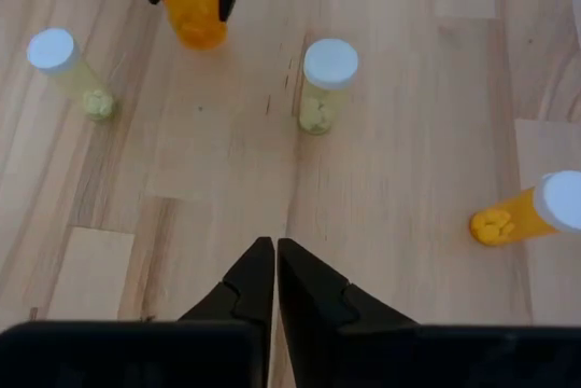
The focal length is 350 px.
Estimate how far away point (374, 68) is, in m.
0.241
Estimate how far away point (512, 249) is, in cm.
20.4
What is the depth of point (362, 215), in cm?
21.4
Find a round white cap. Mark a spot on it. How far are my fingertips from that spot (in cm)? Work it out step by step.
Where the fingertips would meet: at (280, 258), depth ≈ 11.0 cm
Round white cap: at (53, 47), depth ≈ 18.6 cm
Forward = object depth − fingertip depth = 18.6 − 11.0 = 7.6 cm
Right of the fingertips ≈ -11.5 cm
Down from the fingertips ≈ -10.0 cm
Distance = √(forward² + right² + down²) = √(7.6² + (-11.5)² + (-10.0)²) = 17.0 cm
